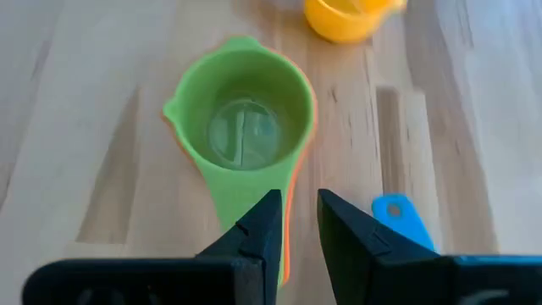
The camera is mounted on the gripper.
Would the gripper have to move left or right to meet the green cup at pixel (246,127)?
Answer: left
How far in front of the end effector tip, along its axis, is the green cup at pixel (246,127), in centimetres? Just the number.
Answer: 10.9
